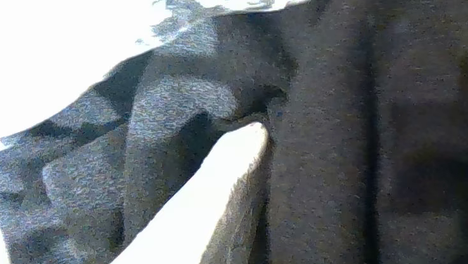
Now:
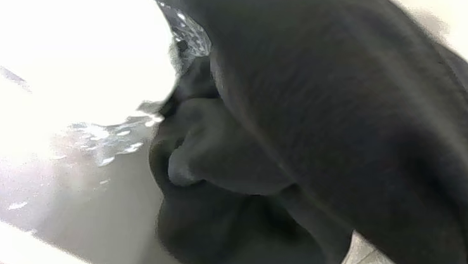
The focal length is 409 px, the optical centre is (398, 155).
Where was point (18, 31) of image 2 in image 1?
out of view
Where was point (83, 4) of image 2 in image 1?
out of view
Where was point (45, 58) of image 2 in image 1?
out of view
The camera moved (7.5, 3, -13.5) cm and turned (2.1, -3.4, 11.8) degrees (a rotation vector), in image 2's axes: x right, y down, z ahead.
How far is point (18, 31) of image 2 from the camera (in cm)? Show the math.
Same point in image 1: out of view, so can't triangulate
Estimated depth ≈ 19.3 cm
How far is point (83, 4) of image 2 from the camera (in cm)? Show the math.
Same point in image 1: out of view, so can't triangulate
Estimated depth ≈ 19.8 cm
